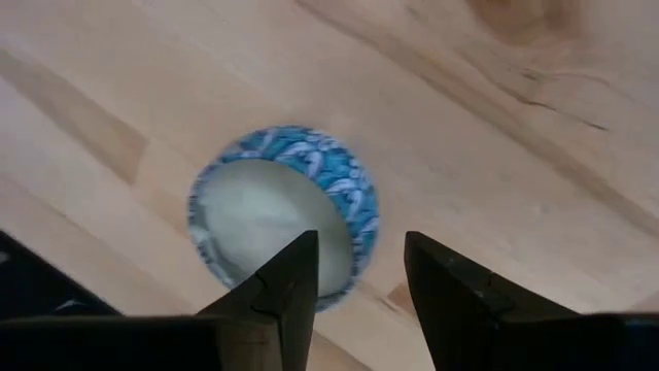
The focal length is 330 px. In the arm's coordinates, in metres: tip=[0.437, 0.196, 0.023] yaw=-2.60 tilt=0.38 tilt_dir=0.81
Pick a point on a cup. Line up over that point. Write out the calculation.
Cup: at (283, 214)
Where the gripper would land: (367, 242)
Gap right in the image ≈ -0.024 m
Gap up in the image ≈ 0.013 m
Image right, in the arm's axes = (cos(yaw), sin(yaw)) = (cos(-2.60), sin(-2.60)) = (-0.857, -0.516)
Image up, in the arm's axes = (-sin(yaw), cos(yaw)) = (0.516, -0.857)
Move = gap right · image right + gap up · image up = -0.024 · (-0.857, -0.516) + 0.013 · (0.516, -0.857) = (0.027, 0.001) m
Target = tip + move = (0.437, 0.196) + (0.027, 0.001) = (0.464, 0.197) m
Length of the move = √(0.027² + 0.001²) = 0.027 m
Already lined up (within 0.02 m)? 0.027 ≥ 0.02, so no
